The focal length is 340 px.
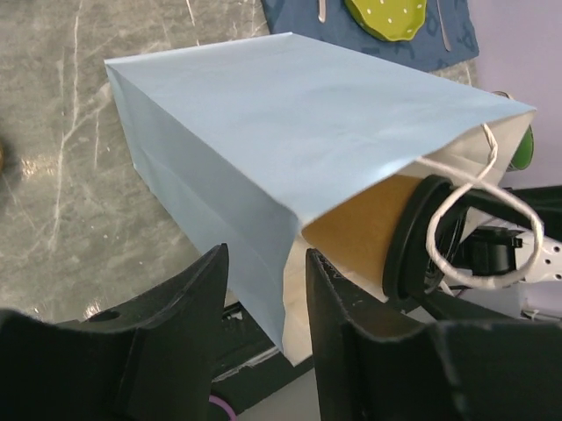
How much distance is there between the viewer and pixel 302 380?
46.2 centimetres

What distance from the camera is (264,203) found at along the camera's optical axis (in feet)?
0.490

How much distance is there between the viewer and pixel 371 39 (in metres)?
0.544

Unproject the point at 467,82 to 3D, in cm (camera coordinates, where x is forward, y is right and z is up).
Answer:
(69.3, 38.2, 26.6)

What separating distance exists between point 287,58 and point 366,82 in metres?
0.088

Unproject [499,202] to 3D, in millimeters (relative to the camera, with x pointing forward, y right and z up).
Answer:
(184, 119, 6)

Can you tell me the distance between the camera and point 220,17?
1.368 ft

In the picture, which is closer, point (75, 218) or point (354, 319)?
point (354, 319)

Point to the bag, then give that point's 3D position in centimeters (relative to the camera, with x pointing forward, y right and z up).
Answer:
(263, 114), at (20.7, -1.0, 5.9)

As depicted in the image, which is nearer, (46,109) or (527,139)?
(46,109)

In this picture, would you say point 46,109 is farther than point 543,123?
No

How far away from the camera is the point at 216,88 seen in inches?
9.64

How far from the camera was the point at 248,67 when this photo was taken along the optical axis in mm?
279

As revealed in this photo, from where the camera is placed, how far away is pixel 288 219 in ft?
0.452

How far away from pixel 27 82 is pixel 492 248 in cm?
59.0

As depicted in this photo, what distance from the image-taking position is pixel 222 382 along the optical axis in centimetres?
40.2

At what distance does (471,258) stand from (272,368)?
1.094 feet

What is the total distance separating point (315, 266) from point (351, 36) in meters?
0.506
